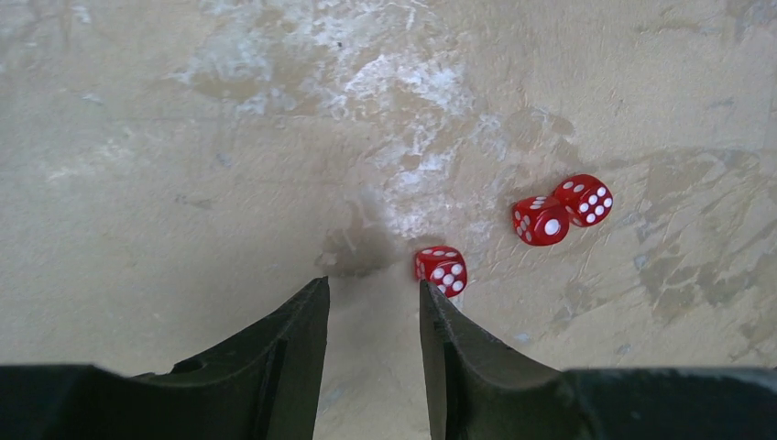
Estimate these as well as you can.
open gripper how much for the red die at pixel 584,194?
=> 19 mm.
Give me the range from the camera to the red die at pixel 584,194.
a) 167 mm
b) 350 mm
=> a
